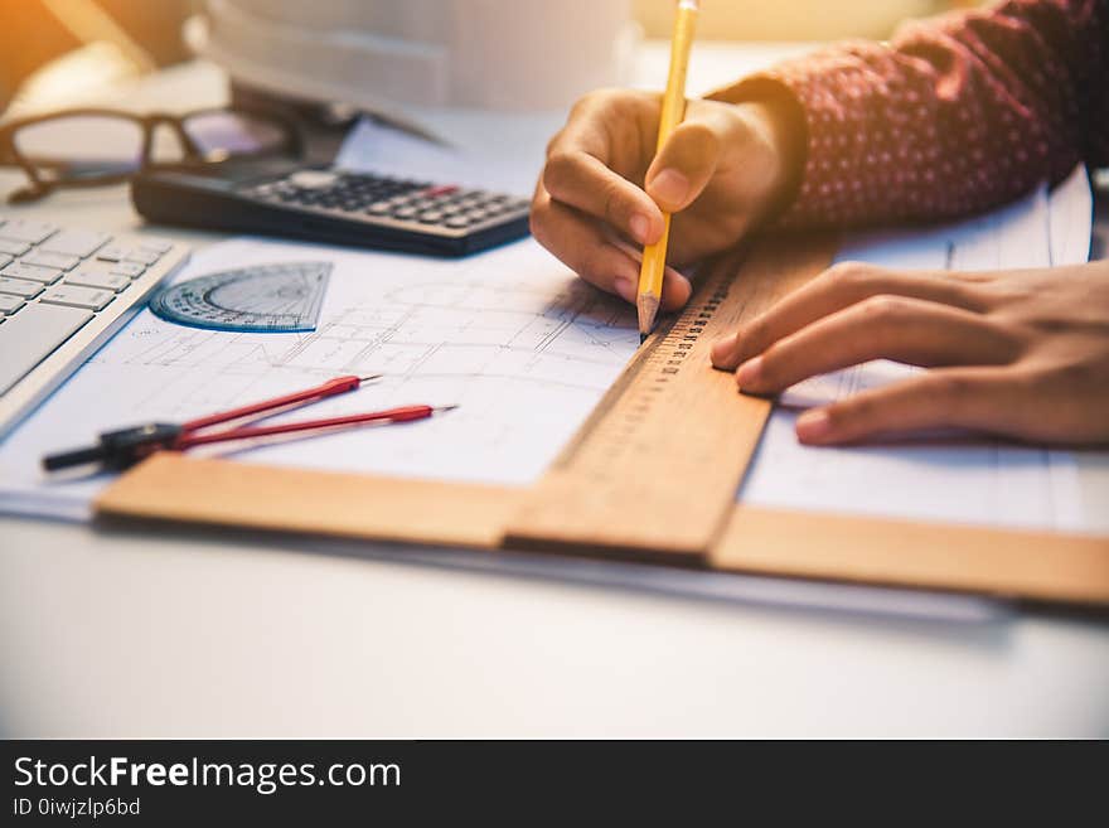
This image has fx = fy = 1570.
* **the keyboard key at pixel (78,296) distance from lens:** 476 mm
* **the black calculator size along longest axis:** 142 mm
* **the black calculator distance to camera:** 559 mm
